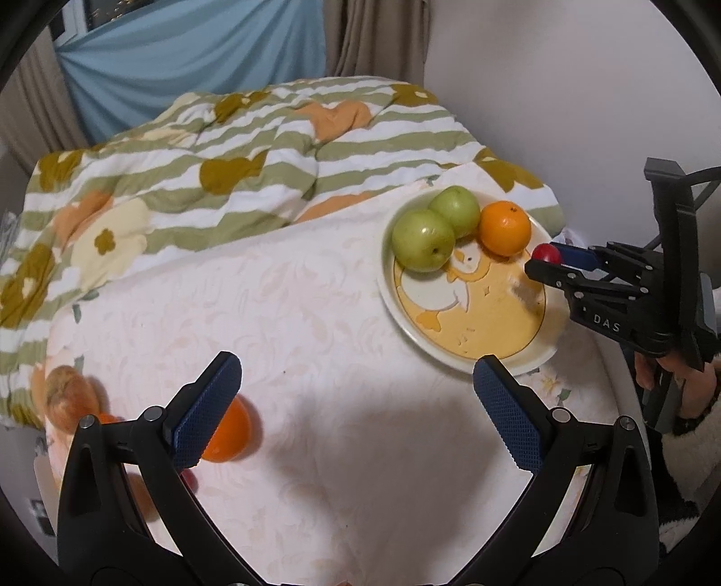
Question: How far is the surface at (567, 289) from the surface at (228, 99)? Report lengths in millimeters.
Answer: Approx. 1131 millimeters

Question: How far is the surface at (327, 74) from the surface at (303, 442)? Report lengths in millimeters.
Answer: Approx. 1440 millimeters

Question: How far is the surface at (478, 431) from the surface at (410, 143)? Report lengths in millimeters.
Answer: Approx. 691 millimeters

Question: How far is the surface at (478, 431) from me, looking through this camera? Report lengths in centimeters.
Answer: Approx. 18.3 centimeters

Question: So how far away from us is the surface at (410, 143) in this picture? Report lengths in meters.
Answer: Approx. 0.677 meters

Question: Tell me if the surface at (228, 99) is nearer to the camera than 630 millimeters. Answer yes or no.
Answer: No

